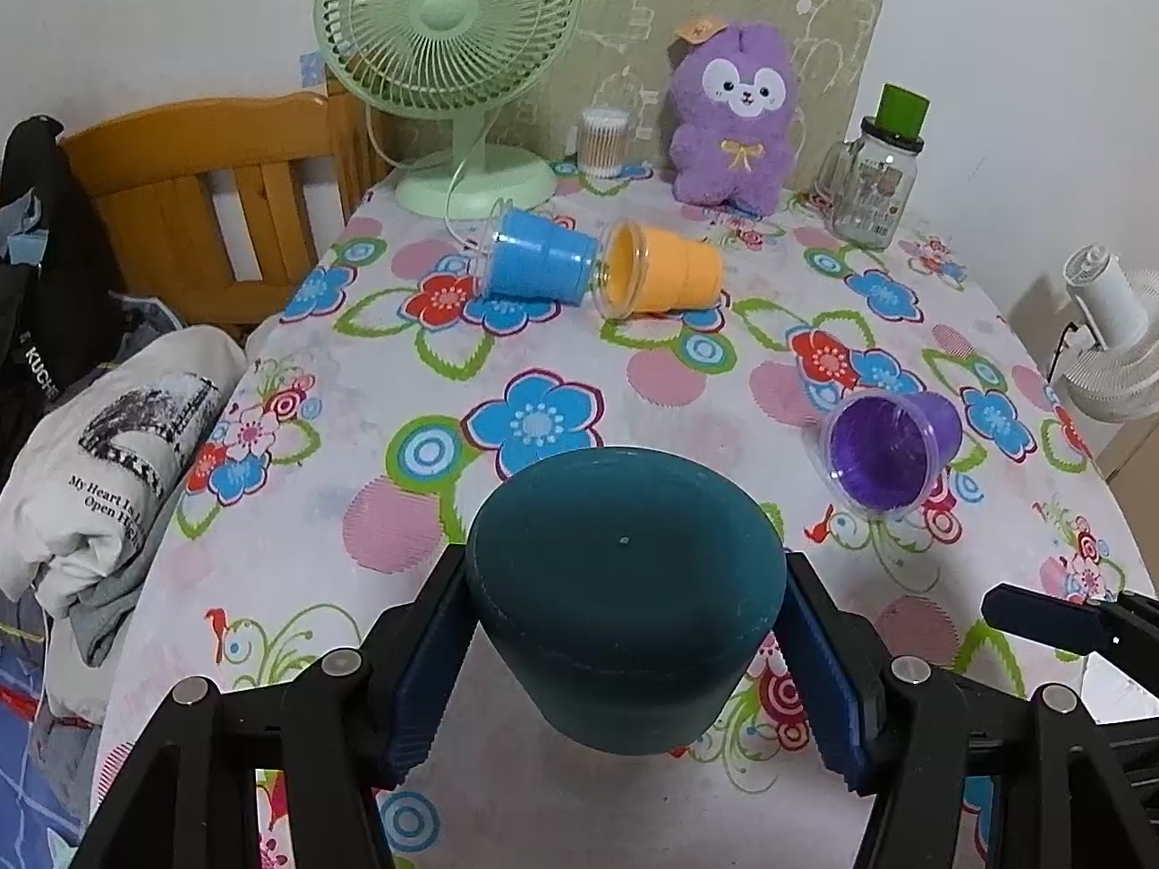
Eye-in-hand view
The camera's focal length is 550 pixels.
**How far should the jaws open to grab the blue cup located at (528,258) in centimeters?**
~8.3 cm

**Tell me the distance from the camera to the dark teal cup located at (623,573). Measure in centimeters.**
~9.3 cm

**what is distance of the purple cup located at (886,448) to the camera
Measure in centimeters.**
~33.5 cm

